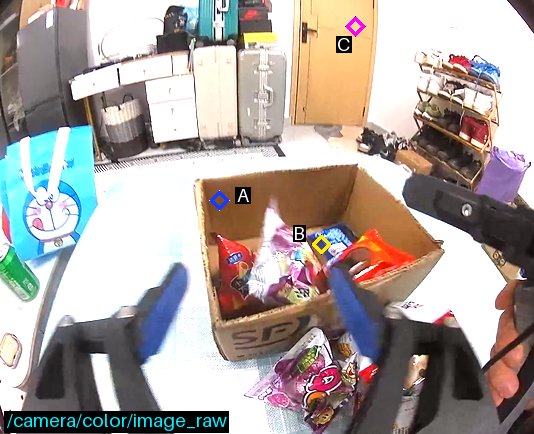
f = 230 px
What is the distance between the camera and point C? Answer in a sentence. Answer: The image puts point C at a depth of 160.9 cm.
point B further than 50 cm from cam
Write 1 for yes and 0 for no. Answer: 0
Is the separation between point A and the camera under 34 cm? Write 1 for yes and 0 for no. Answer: 1
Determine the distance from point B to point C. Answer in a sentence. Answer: The direct distance between point B and point C works out to 257.0 cm.
